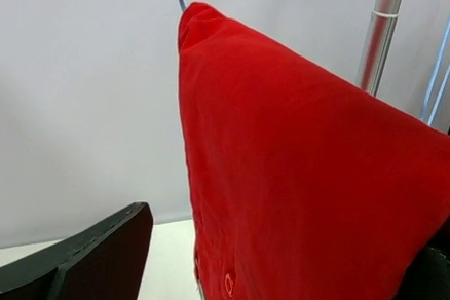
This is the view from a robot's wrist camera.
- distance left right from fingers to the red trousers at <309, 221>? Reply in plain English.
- I'd say 0.6 inches right.
